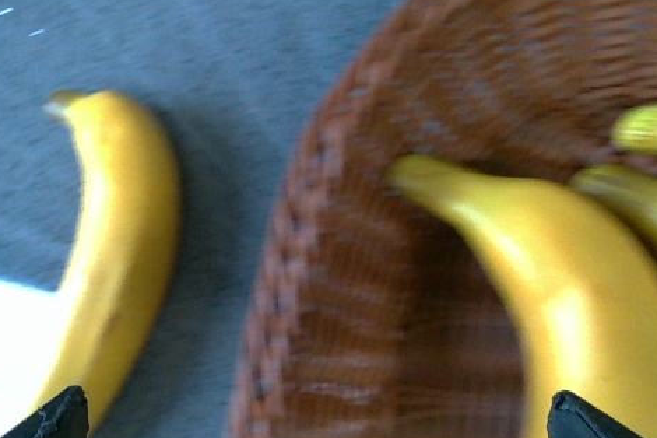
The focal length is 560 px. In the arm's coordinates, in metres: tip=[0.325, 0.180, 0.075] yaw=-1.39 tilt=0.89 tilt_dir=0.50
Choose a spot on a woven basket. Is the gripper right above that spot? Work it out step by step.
Woven basket: at (376, 403)
Where the gripper would land: (404, 433)
Error right in the image ≈ -0.008 m
Error up in the image ≈ 0.011 m
Image right, in the arm's axes = (cos(yaw), sin(yaw)) = (cos(-1.39), sin(-1.39)) = (0.180, -0.984)
Image up, in the arm's axes = (-sin(yaw), cos(yaw)) = (0.984, 0.180)
Move = error right × image right + error up × image up = -0.008 × (0.180, -0.984) + 0.011 × (0.984, 0.180) = (0.009, 0.010) m
New position = tip + move = (0.325, 0.180) + (0.009, 0.010) = (0.334, 0.190) m
Length of the move = √(0.009² + 0.010²) = 0.013 m
Lined up (within 0.02 m)? 0.013 < 0.02, so yes
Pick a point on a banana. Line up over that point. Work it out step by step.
Banana: at (615, 312)
Where the gripper would land: (404, 433)
Error right in the image ≈ 0.064 m
Error up in the image ≈ 0.030 m
Image right, in the arm's axes = (cos(yaw), sin(yaw)) = (cos(-1.39), sin(-1.39)) = (0.180, -0.984)
Image up, in the arm's axes = (-sin(yaw), cos(yaw)) = (0.984, 0.180)
Move = error right × image right + error up × image up = 0.064 × (0.180, -0.984) + 0.030 × (0.984, 0.180) = (0.041, -0.058) m
New position = tip + move = (0.325, 0.180) + (0.041, -0.058) = (0.366, 0.122) m
Length of the move = √(0.041² + (-0.058)²) = 0.071 m
Lined up before the move (within 0.02 m)? 0.071 ≥ 0.02, so no
